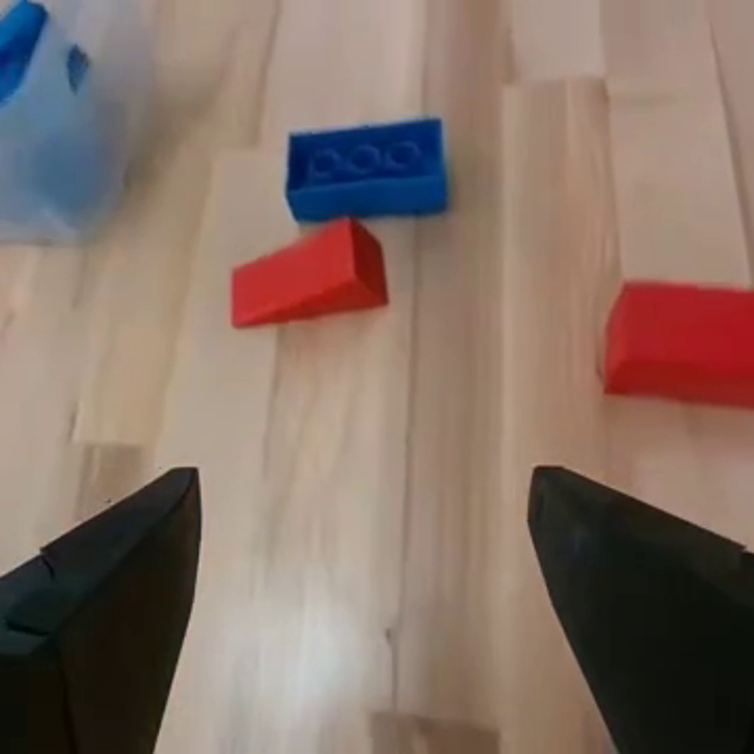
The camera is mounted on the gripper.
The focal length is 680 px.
For the fingertips to meet the blue block at column 367, row 170, what sideways, vertical and forward/back shift is required? (Unit: millimeters) No need to be exact. Answer in a sentence. I can touch the blue block at column 367, row 170 with my fingertips by moving 16 mm right, 43 mm up and 189 mm forward.
Give me the depth of the red block at column 725, row 346. (Unit: millimeters) No need to be exact. Answer in a sentence. In camera coordinates, the red block at column 725, row 346 has a depth of 207 mm.
Relative to where the hand is now, is the red block at column 725, row 346 left or right? Answer in a sentence. Relative to the gripper, the red block at column 725, row 346 is on the right.
